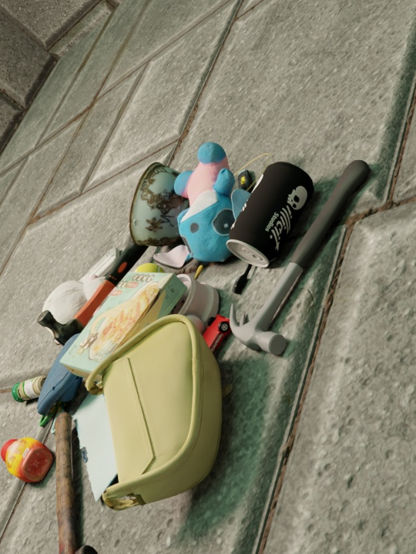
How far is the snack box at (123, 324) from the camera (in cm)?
110.1
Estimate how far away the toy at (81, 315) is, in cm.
141.1
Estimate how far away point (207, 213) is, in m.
1.131
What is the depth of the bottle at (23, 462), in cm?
126.2
